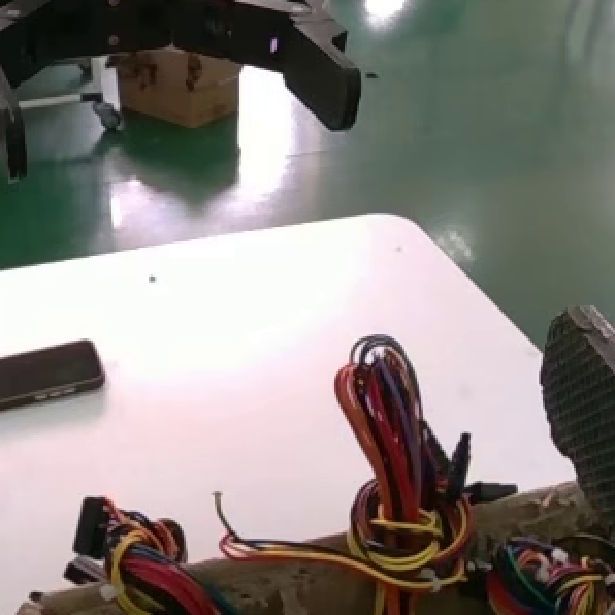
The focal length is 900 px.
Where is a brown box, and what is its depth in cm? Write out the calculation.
Position in the image: (176, 85)
Edge pixels: (118, 74), (239, 101)
Apparent size = sqrt((239 - 118)^2 + (101 - 74)^2) = 124 px
Real size: about 44.9 cm
Distance = focal length * real size / apparent size = 900 * 44.9 / 124 = 325.9 cm
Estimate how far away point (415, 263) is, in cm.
108.5
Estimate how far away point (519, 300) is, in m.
2.327
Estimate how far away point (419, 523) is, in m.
0.352
